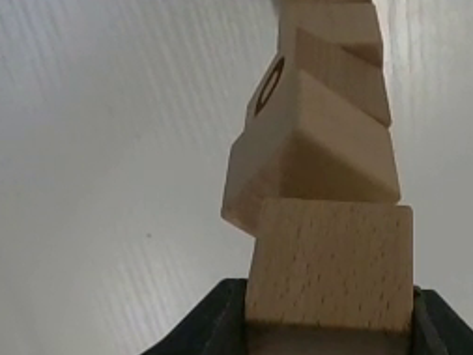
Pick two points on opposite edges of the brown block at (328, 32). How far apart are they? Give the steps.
Actual span ≈ 2.9 cm
Edge pixels: (279, 31), (379, 35)
Apparent span = √((379 − 279)² + (35 − 31)²) = 100 px
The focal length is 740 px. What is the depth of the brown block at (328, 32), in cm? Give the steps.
Distance = focal length × actual span ÷ apparent span = 740 × 2.9 ÷ 100 = 21.5 cm
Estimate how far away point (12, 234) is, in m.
0.318
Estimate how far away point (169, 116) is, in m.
0.286
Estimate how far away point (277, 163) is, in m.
0.156
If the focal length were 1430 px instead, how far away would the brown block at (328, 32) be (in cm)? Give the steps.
Distance = focal length × actual span ÷ apparent span = 1430 × 2.9 ÷ 100 = 41.5 cm
